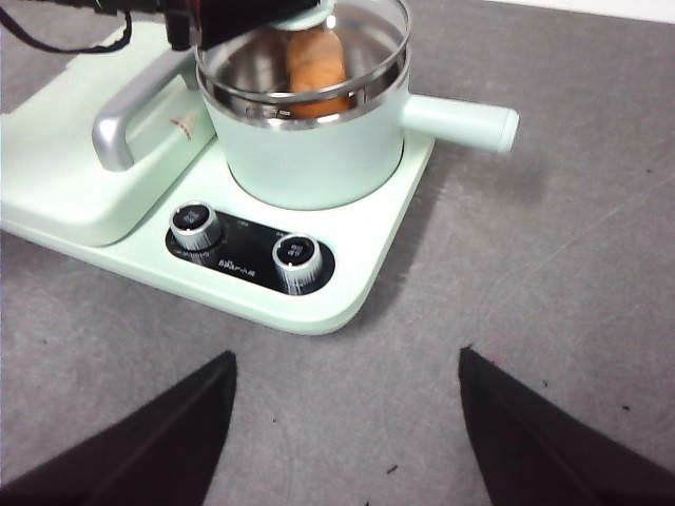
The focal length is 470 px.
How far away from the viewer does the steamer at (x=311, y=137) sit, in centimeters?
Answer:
32
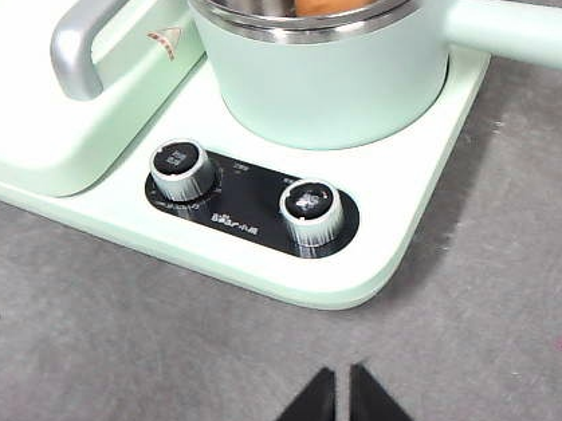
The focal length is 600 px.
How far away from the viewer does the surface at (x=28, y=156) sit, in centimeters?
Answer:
36
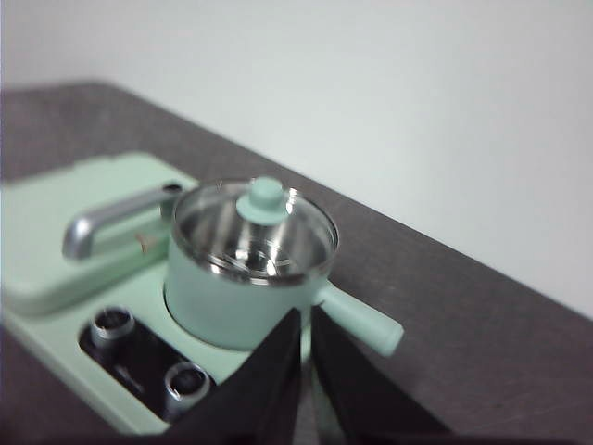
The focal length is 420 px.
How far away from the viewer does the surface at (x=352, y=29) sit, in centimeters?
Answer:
70
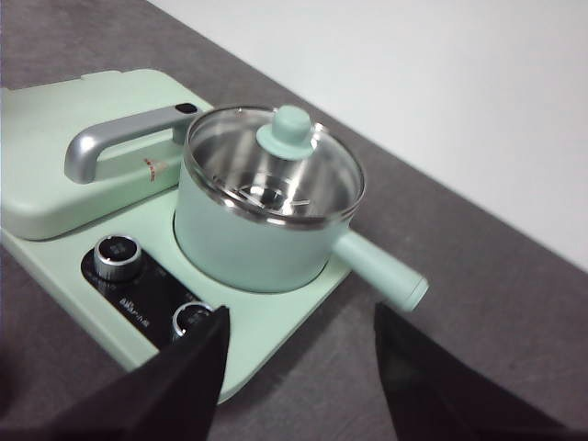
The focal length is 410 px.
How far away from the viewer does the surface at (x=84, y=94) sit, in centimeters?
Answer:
43
